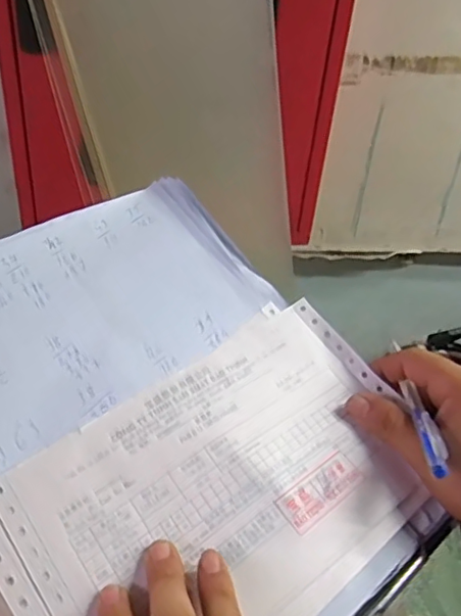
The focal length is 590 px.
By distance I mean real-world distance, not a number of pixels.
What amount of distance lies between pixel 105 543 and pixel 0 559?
0.053m

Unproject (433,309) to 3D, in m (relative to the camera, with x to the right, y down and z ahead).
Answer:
(0.418, -0.001, 1.249)

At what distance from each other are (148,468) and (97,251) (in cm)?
15.6

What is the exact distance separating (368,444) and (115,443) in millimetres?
157

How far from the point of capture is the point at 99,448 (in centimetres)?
33.6

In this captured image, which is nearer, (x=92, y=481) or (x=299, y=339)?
(x=92, y=481)

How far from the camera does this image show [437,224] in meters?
1.038

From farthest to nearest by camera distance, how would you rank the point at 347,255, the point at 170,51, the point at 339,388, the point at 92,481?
1. the point at 347,255
2. the point at 170,51
3. the point at 339,388
4. the point at 92,481

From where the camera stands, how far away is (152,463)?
1.108 feet

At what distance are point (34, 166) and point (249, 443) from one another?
1.689 feet

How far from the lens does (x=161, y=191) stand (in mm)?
442

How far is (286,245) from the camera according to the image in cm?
69.2

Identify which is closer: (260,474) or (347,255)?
(260,474)

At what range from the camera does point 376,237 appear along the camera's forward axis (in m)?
1.041

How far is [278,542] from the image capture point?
1.057 ft

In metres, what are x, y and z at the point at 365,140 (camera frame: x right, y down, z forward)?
(0.210, -0.264, 0.927)

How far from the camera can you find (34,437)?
0.334 m

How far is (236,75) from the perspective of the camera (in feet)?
1.976

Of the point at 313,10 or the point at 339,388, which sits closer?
the point at 339,388

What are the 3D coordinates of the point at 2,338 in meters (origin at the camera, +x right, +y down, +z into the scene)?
(-0.143, 0.019, 0.358)

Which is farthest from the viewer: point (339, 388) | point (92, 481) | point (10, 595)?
point (339, 388)

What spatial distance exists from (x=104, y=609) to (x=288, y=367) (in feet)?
0.597

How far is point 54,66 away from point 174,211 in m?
0.287
